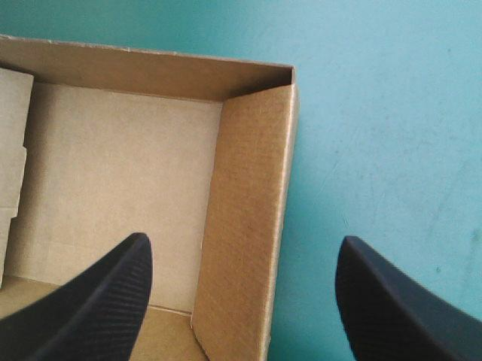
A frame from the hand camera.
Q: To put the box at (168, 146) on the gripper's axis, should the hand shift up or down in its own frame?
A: Down
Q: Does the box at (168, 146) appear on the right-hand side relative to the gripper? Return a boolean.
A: False
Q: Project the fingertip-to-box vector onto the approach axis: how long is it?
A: Roughly 200 mm
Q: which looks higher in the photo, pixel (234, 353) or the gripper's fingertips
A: The gripper's fingertips
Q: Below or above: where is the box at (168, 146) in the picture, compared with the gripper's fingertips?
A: Above
